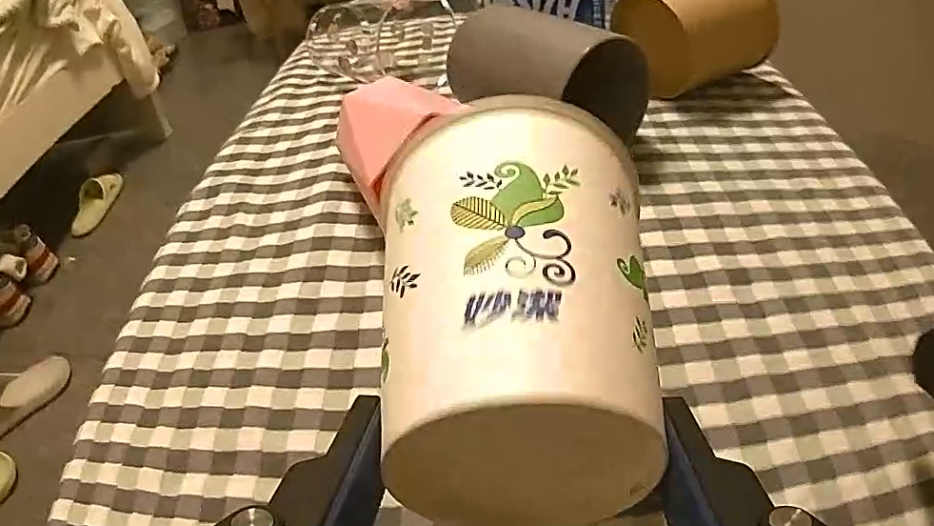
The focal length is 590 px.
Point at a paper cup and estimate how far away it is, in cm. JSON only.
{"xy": [522, 397], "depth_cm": 8.5}
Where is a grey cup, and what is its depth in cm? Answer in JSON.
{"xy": [506, 49], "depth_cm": 28.6}
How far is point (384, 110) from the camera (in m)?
0.243
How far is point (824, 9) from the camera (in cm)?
111.6
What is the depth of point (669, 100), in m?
0.357
